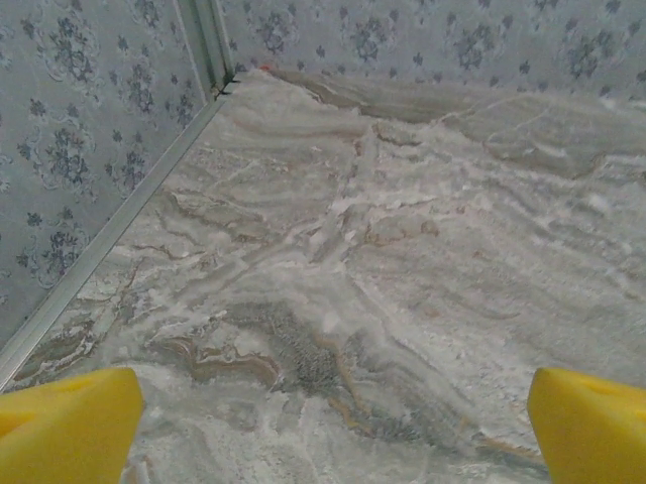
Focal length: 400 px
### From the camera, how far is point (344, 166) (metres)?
0.358m

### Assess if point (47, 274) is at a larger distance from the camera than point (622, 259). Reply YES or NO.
YES

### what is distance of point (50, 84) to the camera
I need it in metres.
0.312m

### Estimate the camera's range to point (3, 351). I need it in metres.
0.255m

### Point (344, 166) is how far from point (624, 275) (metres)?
0.227m

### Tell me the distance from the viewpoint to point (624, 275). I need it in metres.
0.269m

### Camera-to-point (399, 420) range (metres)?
0.216m

